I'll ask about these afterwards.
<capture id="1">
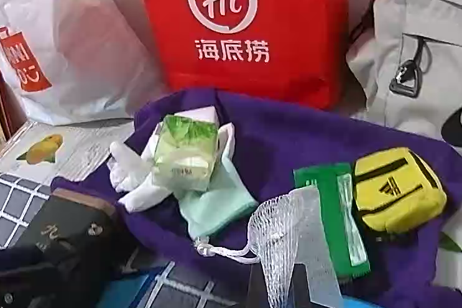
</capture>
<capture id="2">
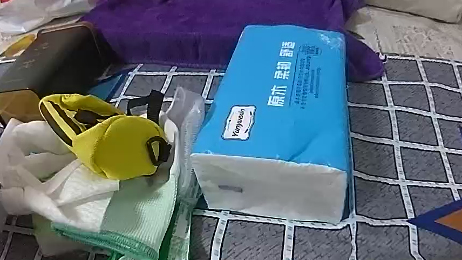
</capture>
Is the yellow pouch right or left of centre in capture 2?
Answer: left
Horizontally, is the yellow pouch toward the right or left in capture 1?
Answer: right
